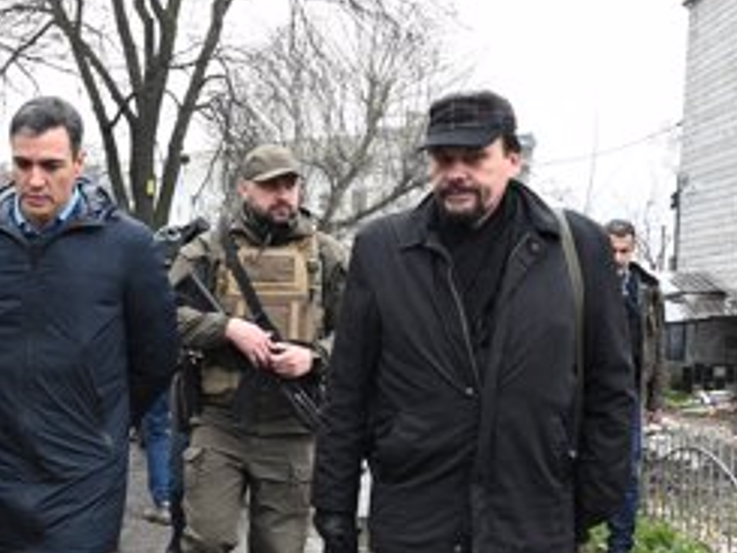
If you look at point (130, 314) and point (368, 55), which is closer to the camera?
point (130, 314)

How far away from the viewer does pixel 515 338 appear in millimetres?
3630

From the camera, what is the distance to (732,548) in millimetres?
8970

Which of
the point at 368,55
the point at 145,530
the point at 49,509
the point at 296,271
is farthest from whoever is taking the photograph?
the point at 368,55

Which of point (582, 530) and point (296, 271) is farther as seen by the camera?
point (296, 271)

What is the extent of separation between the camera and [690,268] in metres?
28.0

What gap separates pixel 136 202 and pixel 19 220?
2599 centimetres

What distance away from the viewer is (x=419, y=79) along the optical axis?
4510 centimetres

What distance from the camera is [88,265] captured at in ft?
12.7

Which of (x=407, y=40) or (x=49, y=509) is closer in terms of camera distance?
(x=49, y=509)

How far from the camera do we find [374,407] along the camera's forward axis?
12.7ft

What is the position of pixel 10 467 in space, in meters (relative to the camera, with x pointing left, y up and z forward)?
(0.95, -0.51, 3.75)

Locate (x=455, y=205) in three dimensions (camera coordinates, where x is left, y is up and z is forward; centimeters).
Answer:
(-21, 18, 372)

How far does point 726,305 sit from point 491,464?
22.4 meters

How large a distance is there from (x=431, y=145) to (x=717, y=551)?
6.02 meters

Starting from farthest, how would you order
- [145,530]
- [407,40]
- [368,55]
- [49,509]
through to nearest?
[368,55]
[407,40]
[145,530]
[49,509]

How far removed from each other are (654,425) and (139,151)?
2028 cm

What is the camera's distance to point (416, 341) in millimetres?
3715

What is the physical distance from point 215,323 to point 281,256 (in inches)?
20.5

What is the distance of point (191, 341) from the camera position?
5.24 meters

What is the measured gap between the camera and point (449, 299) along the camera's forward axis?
3721 mm

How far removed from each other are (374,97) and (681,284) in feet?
65.1

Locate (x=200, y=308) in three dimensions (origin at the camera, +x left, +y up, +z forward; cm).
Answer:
(63, -12, 540)
